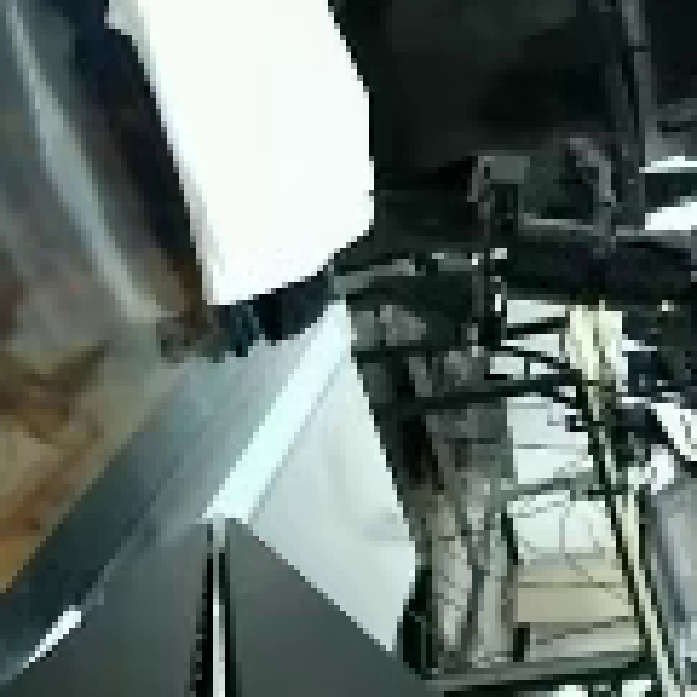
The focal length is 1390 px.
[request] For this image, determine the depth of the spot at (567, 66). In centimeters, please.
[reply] 177.8
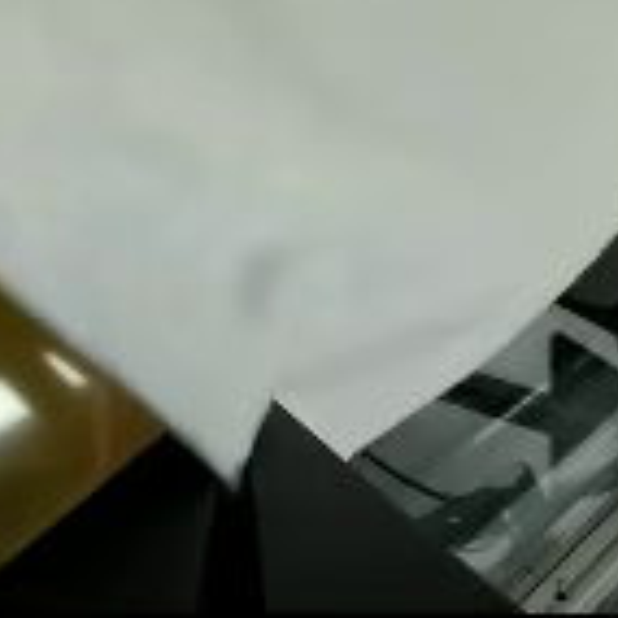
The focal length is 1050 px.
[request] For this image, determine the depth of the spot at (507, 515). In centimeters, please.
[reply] 42.4
